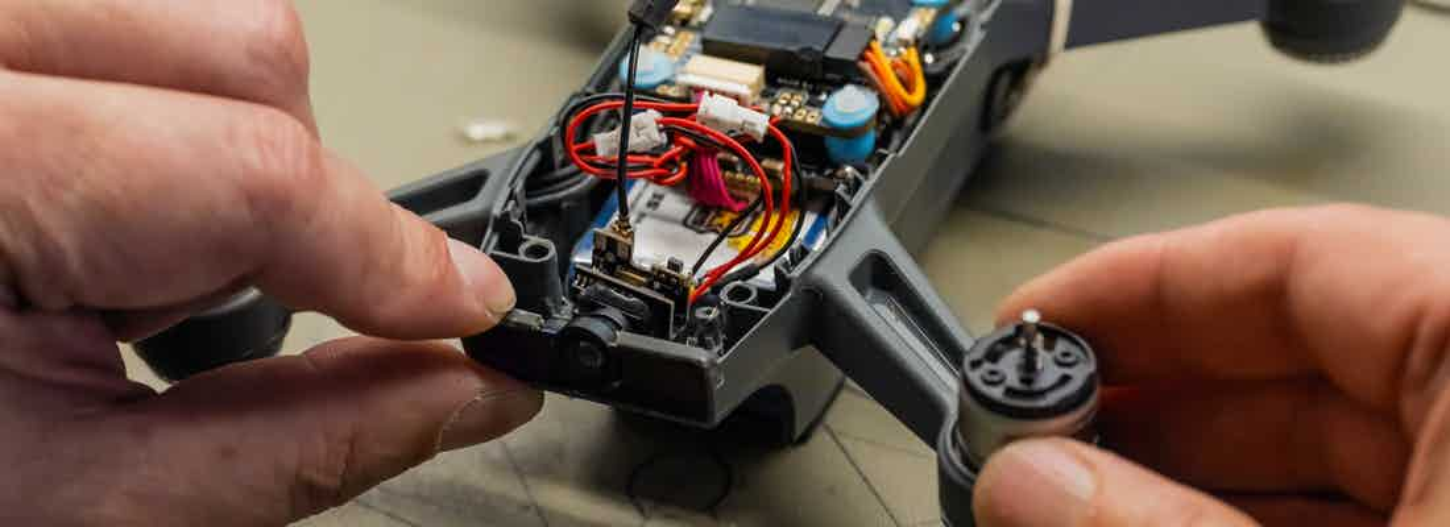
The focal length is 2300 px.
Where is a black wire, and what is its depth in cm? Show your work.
Pixel: (626, 128)
Endpoints: (621, 223), (637, 24)
Size in pixels = sqrt((637 - 621)**2 + (223 - 24)**2) = 200 px
True size ~ 3.4 cm
Distance from the camera = focal length * true size / size in pixels = 2300 * 3.4 / 200 = 39.1 cm
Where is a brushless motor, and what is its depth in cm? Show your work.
Pixel: (1026, 389)
Endpoints: (956, 432), (1089, 348)
Size in pixels = sqrt((1089 - 956)**2 + (432 - 348)**2) = 157 px
True size ~ 2.1 cm
Distance from the camera = focal length * true size / size in pixels = 2300 * 2.1 / 157 = 30.8 cm
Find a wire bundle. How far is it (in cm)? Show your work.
Pixel: (680, 165)
Endpoints: (570, 111), (787, 215)
Size in pixels = sqrt((787 - 570)**2 + (215 - 111)**2) = 241 px
True size ~ 4.3 cm
Distance from the camera = focal length * true size / size in pixels = 2300 * 4.3 / 241 = 41.0 cm
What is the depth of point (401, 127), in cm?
51.5
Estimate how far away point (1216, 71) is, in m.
0.53
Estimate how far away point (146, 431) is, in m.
0.36
